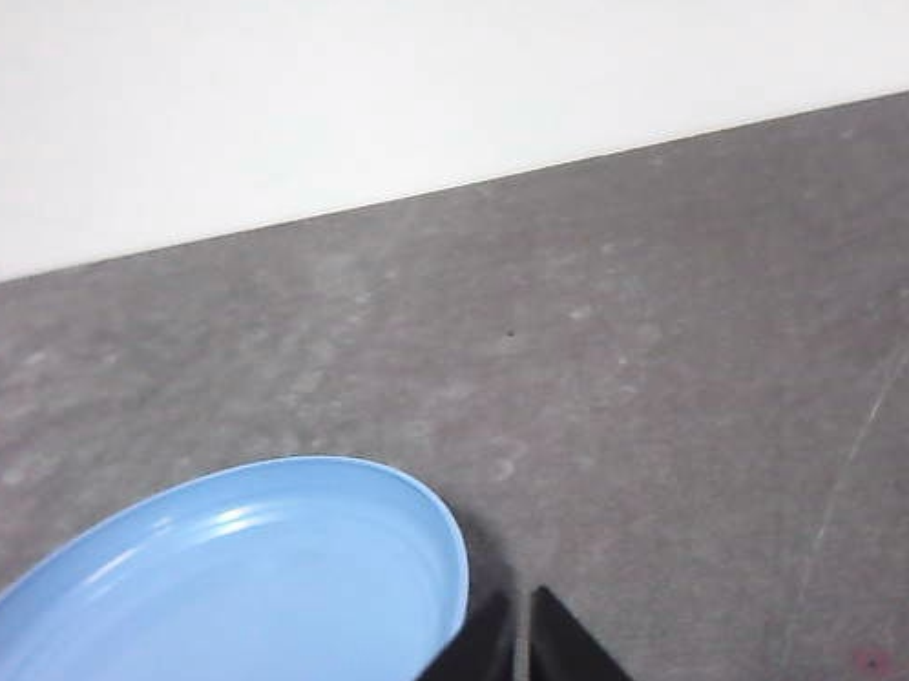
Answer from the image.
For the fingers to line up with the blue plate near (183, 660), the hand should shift 12.4 centimetres left.
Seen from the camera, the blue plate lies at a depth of 30.5 centimetres.
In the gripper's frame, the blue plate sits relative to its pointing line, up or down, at 12.1 centimetres down.
